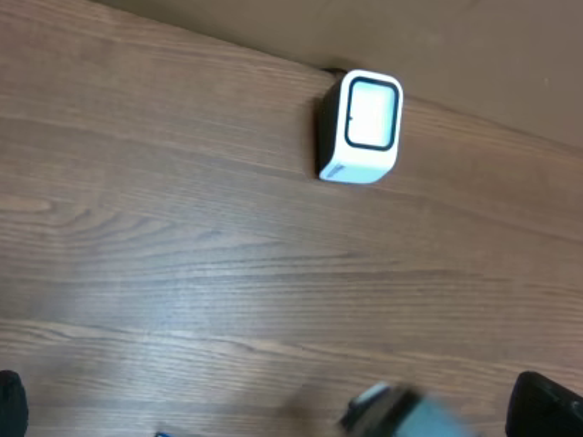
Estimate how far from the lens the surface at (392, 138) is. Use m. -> Approx. 0.585 m
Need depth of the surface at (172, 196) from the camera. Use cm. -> Approx. 52.2 cm
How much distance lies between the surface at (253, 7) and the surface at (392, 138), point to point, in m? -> Approx. 0.229 m
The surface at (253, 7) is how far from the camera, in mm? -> Approx. 550 mm
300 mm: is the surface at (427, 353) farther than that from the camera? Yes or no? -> Yes
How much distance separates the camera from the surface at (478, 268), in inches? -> Approx. 27.5 in
